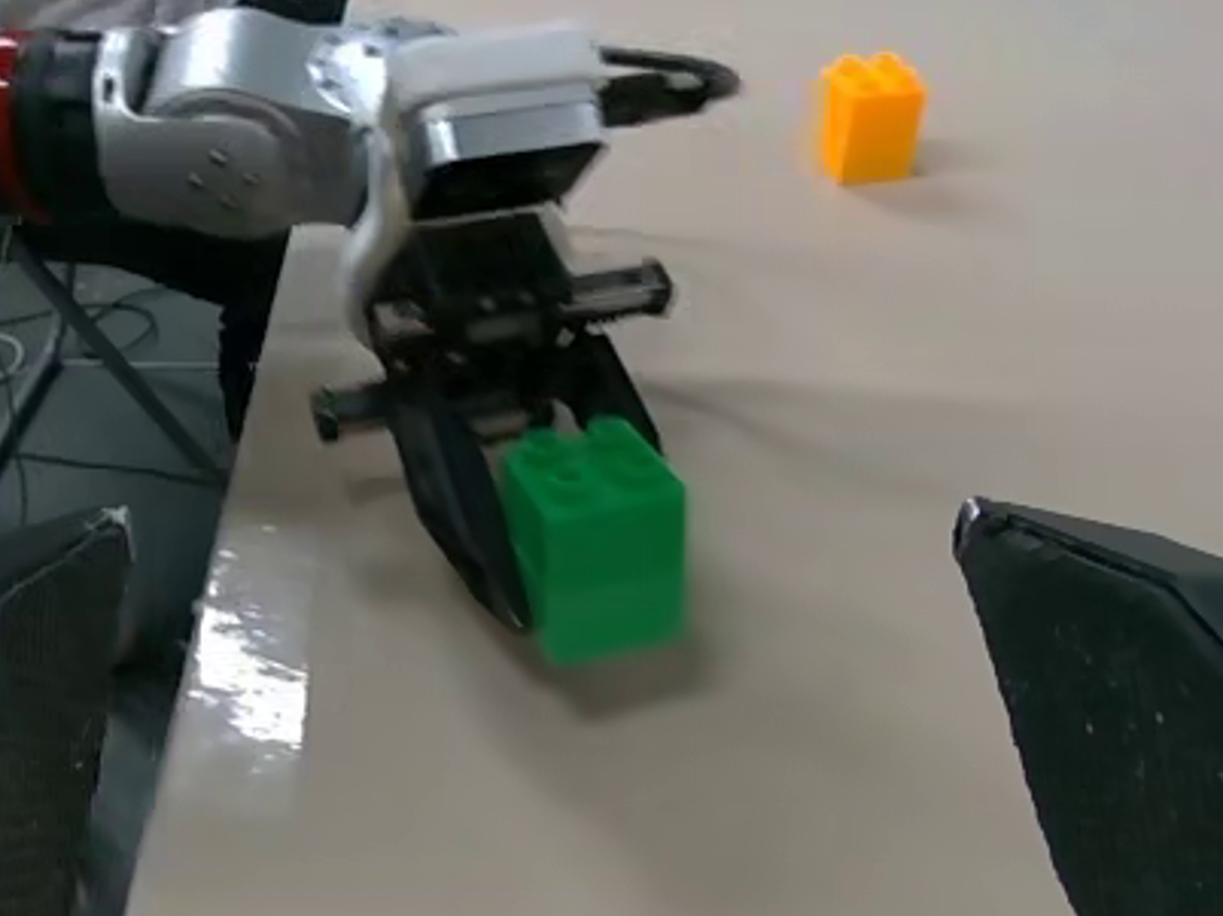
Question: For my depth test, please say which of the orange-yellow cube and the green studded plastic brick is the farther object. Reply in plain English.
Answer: Out of the orange-yellow cube and the green studded plastic brick, the one further from the camera is the orange-yellow cube.

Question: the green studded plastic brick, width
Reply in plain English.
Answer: For the green studded plastic brick, the width is 3.7cm.

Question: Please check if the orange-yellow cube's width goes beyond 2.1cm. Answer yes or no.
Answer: yes

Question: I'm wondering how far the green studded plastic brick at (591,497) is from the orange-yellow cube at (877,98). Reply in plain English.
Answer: Measured point to point, the orange-yellow cube at (877,98) and the green studded plastic brick at (591,497) are 27.2cm apart.

